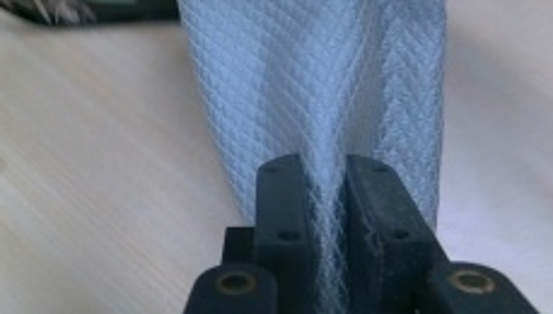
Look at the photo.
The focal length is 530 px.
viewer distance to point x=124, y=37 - 195 millimeters
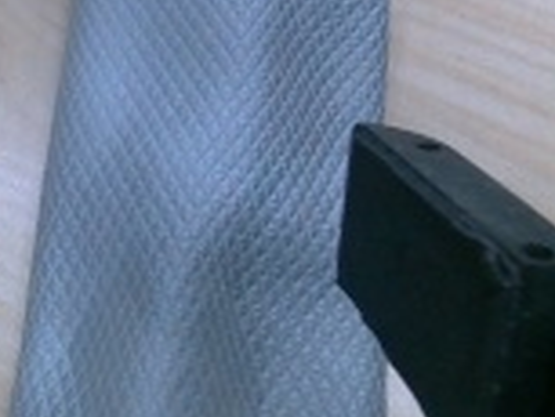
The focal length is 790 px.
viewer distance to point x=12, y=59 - 173 millimeters
